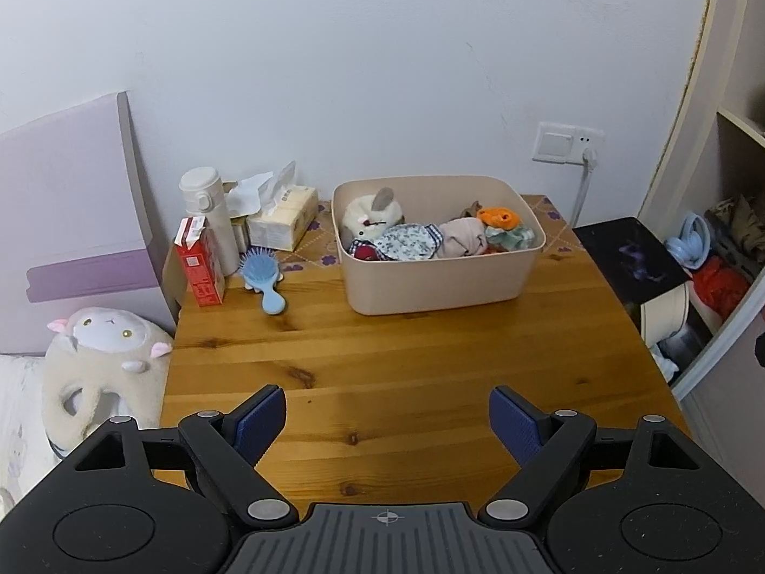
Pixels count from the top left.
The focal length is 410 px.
Suppose the picture is spun 180°: on which side of the white plush toy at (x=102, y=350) does the tissue pack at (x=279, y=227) land, right or left?
A. right
B. left
Answer: B
With image x growing to the right, if the target is the tissue pack and the gripper is at the white plush toy, is the error (target x minus gripper x) negative or positive?
A. positive
B. negative
Answer: A
Turn the image a quarter turn counterclockwise. Which of the white plush toy or the tissue pack would then be further left?
A. the tissue pack
B. the white plush toy
Answer: A
